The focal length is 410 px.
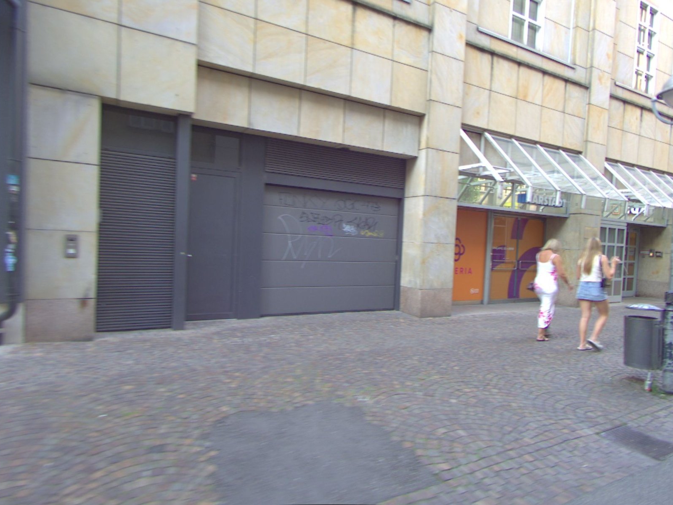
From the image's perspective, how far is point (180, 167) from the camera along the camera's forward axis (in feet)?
19.9

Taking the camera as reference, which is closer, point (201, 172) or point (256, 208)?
point (201, 172)

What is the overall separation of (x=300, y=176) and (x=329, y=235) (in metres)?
1.27

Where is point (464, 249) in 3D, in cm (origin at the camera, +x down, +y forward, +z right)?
(-6, 1025, 317)

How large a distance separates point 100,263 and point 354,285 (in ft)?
14.9

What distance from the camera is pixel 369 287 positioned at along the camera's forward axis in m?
8.55

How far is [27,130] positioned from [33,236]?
125 centimetres

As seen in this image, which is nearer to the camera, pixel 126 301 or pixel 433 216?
pixel 126 301

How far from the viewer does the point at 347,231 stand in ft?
27.2

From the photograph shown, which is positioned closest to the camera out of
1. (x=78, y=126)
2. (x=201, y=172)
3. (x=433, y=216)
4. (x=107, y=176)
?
(x=78, y=126)

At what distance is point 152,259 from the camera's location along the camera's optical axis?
241 inches

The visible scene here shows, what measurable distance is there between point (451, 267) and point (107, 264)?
24.2 feet

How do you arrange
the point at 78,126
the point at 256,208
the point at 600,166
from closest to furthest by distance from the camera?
1. the point at 78,126
2. the point at 256,208
3. the point at 600,166

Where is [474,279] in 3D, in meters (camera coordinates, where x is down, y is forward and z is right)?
(0.65, 10.47, 3.48)

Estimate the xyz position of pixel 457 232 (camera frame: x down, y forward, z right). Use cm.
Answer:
(-48, 1011, 296)

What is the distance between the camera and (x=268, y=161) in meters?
7.25

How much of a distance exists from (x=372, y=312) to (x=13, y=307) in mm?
5676

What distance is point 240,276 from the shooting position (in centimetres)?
714

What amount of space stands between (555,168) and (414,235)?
13.5ft

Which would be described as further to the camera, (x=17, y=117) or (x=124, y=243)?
(x=124, y=243)

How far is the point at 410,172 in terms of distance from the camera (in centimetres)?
848

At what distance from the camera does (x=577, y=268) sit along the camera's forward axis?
253 inches

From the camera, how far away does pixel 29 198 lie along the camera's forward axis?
16.7ft
